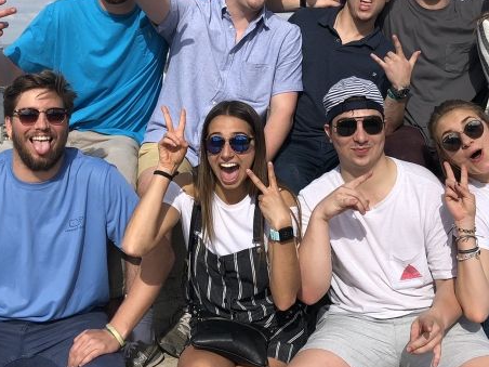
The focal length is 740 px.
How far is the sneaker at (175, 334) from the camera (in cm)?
290.6
